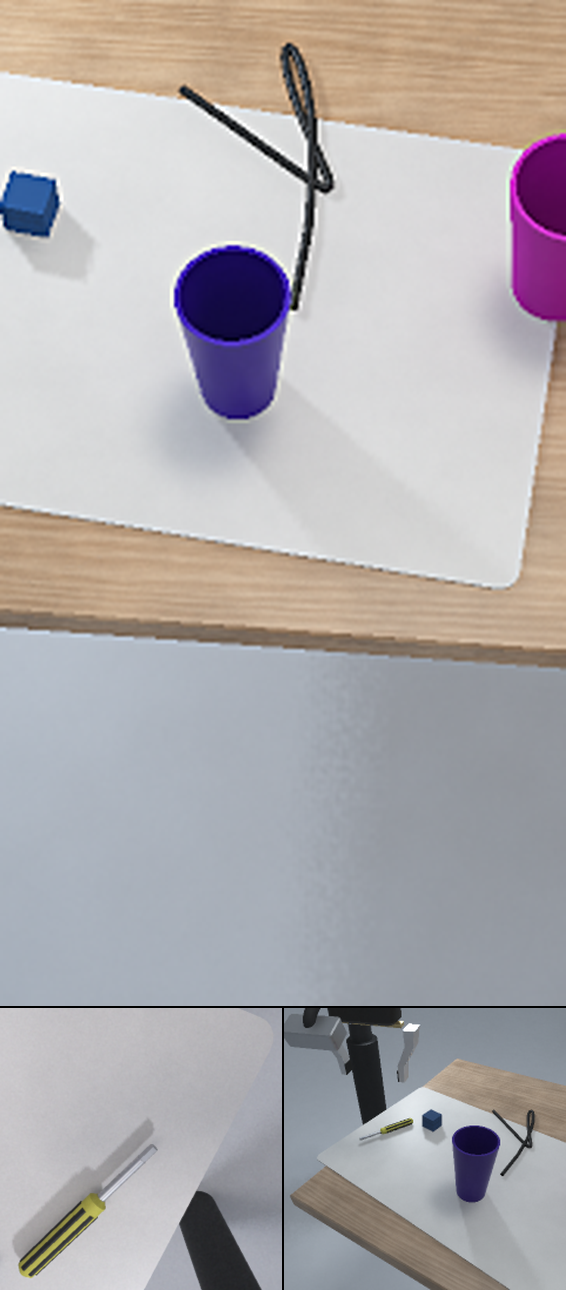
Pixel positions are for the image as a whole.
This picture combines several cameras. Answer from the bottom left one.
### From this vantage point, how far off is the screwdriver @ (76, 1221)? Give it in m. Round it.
The screwdriver @ (76, 1221) sits about 0.25 metres away.

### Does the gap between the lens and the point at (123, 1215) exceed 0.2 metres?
yes

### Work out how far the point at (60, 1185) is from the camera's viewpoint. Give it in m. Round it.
I'd say 0.26 metres.

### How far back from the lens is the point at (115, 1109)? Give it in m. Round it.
The camera is 0.24 metres from the point at (115, 1109).

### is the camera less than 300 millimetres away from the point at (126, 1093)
yes

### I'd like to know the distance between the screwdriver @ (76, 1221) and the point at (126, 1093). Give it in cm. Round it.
About 8 centimetres apart.

